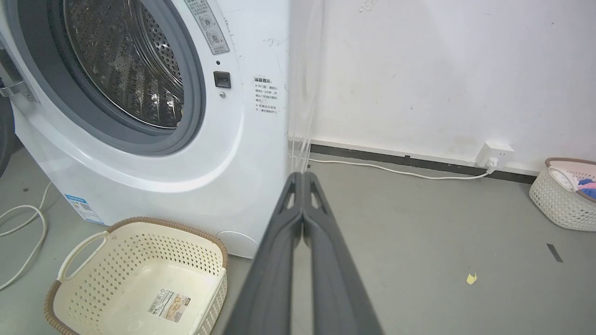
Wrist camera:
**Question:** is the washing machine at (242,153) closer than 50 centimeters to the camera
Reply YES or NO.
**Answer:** YES

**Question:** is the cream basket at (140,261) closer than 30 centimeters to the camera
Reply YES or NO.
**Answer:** NO

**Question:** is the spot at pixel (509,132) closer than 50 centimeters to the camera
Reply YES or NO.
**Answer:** NO

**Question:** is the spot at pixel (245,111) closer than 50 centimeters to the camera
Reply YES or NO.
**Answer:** YES

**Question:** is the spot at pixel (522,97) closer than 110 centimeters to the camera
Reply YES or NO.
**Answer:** YES

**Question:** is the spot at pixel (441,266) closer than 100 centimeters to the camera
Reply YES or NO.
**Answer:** YES

